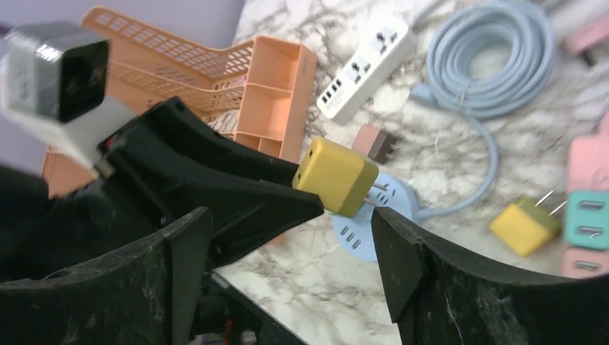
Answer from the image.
- Someone says the round blue socket hub is nearer to the camera than the yellow plug adapter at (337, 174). Are they right?
- no
- If a right-to-left scan line sweeps across the photo, does it pass the gripper before or after the round blue socket hub?
- after
- Applying a synthetic depth-of-field filter focused right near the lens, which would lose more detail, the yellow plug adapter or the round blue socket hub?
- the round blue socket hub
